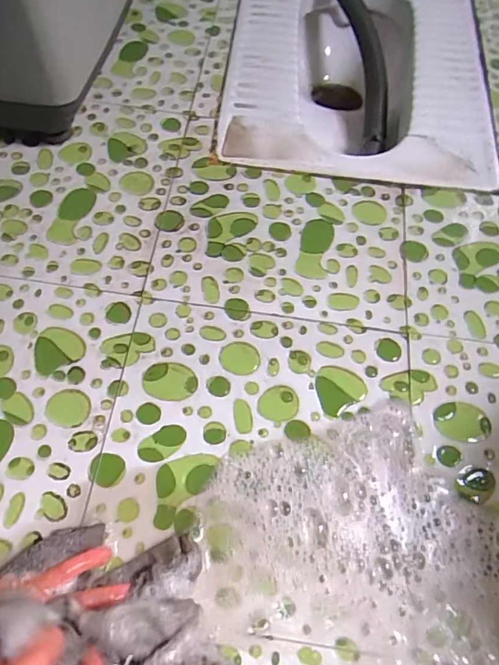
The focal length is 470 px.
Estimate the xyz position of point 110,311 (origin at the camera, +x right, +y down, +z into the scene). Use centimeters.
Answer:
(-15.3, -2.3, 51.4)

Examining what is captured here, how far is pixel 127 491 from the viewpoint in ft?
1.437

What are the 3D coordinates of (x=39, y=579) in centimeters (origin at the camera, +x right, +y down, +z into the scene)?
(-17.0, 20.0, 38.3)

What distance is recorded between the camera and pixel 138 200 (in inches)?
23.07

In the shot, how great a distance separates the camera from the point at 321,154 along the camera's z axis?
644 mm

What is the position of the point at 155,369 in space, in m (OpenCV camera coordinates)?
(-0.099, 0.038, 0.491)

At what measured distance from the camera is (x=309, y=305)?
535 millimetres

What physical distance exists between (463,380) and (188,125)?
1.604ft

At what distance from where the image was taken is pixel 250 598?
0.409 m

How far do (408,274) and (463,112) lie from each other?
1.018 ft

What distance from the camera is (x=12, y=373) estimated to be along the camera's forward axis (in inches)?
18.83

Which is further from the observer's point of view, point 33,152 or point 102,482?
point 33,152

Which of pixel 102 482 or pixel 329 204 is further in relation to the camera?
pixel 329 204

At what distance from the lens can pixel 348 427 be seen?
0.474 metres

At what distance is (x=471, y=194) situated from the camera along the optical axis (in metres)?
0.619

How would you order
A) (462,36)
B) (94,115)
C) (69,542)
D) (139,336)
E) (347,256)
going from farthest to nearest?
(462,36), (94,115), (347,256), (139,336), (69,542)

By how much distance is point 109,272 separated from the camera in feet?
1.765

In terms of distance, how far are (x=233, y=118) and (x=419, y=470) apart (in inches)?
20.59

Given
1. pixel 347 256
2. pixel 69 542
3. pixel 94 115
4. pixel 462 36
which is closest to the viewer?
pixel 69 542

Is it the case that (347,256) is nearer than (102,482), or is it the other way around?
(102,482)

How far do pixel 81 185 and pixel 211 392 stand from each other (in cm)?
32.3

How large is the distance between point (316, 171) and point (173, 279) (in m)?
0.251

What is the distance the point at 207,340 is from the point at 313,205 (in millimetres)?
233
